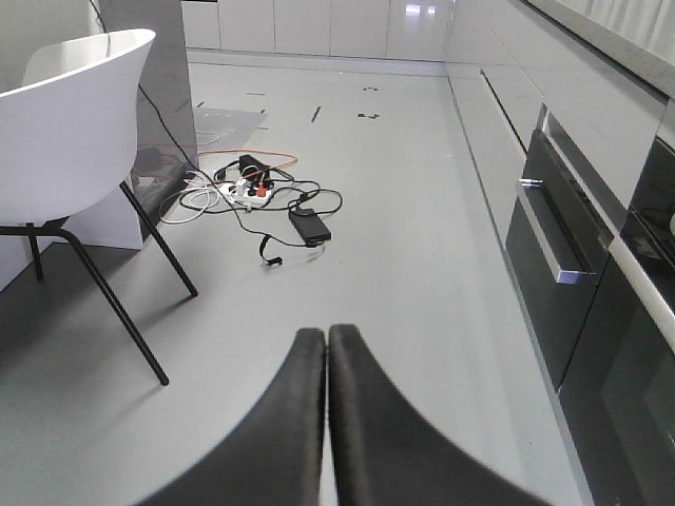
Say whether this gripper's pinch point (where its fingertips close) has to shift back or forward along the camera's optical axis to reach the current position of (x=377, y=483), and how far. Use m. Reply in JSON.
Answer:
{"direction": "back", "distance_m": 0.058}

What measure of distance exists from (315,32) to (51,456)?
3.339 m

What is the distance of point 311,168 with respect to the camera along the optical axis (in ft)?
7.990

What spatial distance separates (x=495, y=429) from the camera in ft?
3.977

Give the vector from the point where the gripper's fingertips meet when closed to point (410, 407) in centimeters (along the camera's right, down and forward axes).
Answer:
(1.4, -0.1, -3.6)

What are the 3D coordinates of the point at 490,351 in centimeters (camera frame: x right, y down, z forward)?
(45.1, 33.2, 142.5)

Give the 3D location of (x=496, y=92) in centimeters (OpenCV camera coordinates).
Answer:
(66.3, -53.3, 203.1)

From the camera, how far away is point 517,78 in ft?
5.595

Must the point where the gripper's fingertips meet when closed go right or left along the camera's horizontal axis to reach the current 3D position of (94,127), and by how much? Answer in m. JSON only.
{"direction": "left", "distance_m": 0.439}

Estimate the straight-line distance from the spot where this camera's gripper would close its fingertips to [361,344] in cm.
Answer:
0.9

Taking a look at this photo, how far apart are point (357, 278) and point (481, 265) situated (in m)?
0.438

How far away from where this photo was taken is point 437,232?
1958 millimetres

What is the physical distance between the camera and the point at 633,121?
0.885 m

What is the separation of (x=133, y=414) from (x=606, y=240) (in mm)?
1075

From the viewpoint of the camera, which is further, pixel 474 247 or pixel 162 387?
pixel 474 247

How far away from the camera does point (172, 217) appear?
78.67 inches

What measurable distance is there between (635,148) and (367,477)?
0.971 meters

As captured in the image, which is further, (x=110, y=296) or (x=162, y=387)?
(x=162, y=387)

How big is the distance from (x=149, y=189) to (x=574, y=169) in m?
1.400

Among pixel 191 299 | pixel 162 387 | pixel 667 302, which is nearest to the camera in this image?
pixel 667 302

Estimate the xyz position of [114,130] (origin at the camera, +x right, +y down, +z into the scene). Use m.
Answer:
(-0.432, -0.204, 1.077)

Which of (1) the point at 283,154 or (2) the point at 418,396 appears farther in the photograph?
(1) the point at 283,154

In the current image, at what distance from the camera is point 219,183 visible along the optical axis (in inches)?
87.51

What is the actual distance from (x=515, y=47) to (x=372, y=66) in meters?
2.241

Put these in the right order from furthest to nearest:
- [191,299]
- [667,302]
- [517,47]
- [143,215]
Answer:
[517,47], [191,299], [143,215], [667,302]

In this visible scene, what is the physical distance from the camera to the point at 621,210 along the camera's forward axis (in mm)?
920

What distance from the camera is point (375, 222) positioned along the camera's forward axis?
201.1 centimetres
